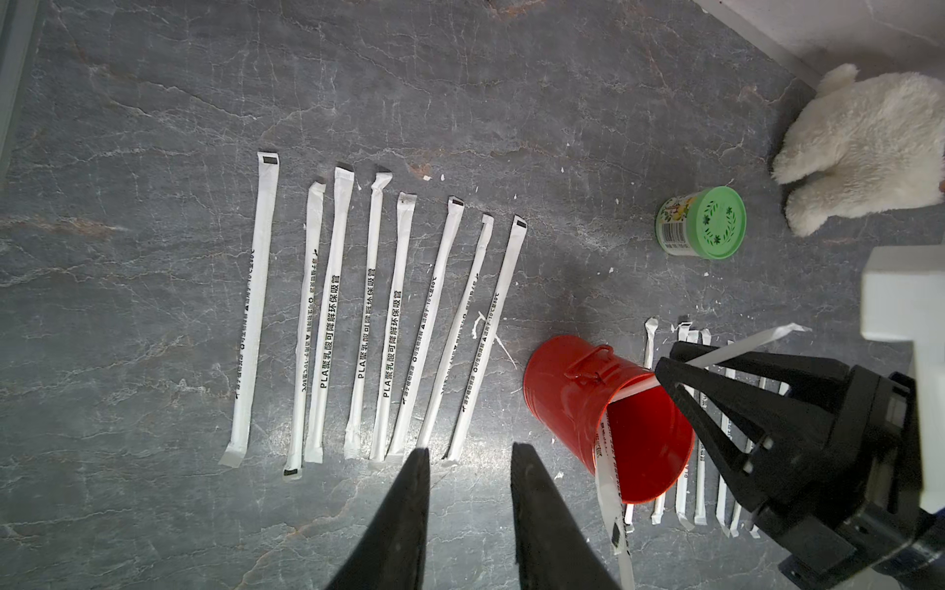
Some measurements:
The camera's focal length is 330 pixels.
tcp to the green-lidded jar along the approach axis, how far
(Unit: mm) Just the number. 251
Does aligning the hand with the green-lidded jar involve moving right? yes
